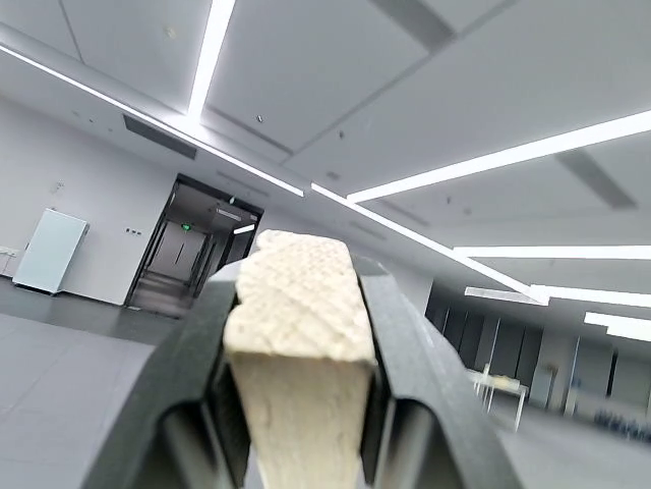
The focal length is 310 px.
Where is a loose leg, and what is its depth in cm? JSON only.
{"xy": [293, 356], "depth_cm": 5.9}
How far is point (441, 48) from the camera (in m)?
1.64
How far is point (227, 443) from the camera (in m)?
0.06
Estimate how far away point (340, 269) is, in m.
0.08
